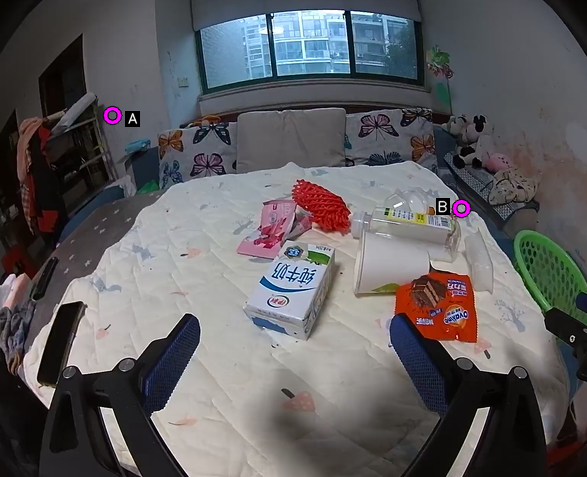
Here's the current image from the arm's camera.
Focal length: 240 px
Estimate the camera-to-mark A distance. roughly 123.2cm
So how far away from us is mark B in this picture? roughly 42.0cm
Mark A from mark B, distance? roughly 215.4cm
